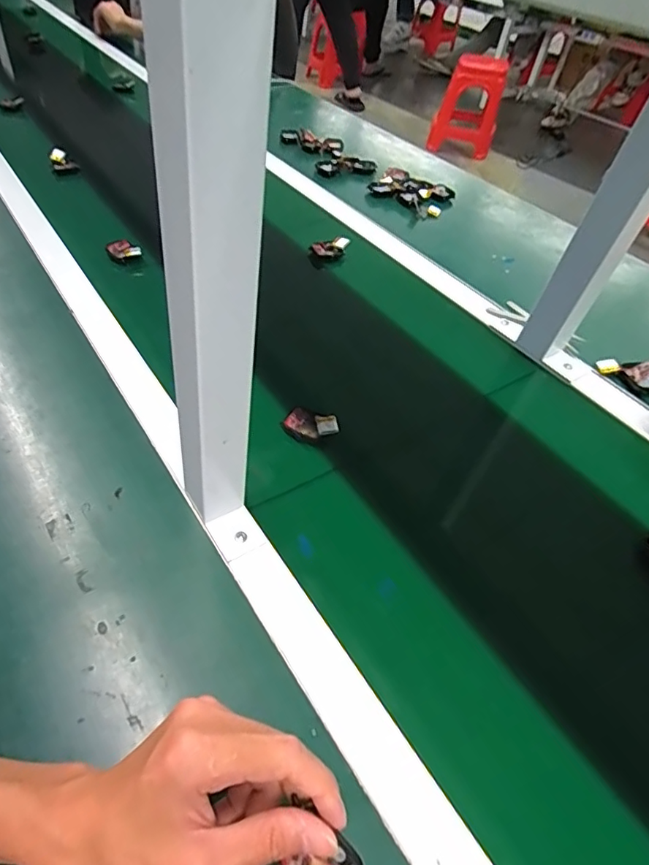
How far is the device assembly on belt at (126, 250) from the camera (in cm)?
72.3
